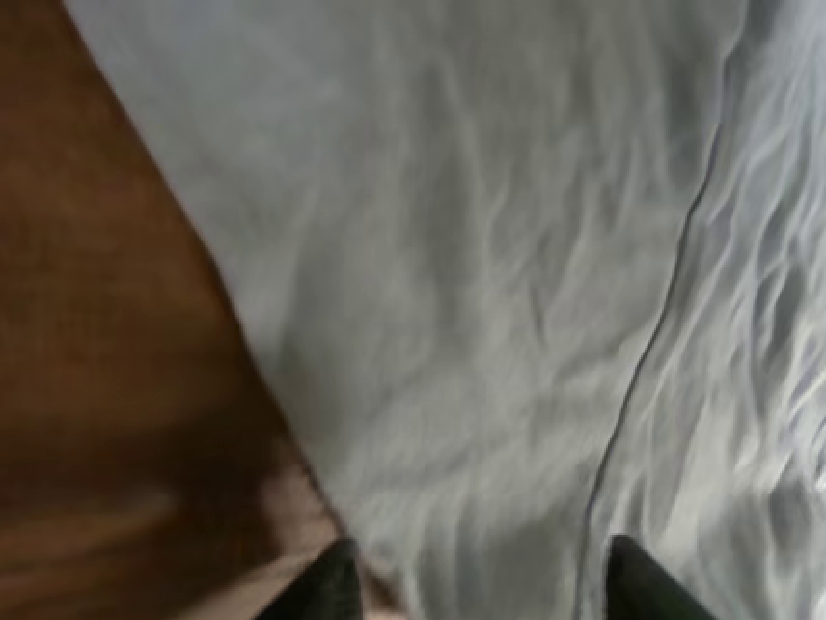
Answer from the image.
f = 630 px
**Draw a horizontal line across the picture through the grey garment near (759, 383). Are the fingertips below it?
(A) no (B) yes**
B

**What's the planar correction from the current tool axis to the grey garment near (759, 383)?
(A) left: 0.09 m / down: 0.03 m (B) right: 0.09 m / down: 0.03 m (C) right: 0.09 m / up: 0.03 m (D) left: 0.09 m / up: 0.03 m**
B

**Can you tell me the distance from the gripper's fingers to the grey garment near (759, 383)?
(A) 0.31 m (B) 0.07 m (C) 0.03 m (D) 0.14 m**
D

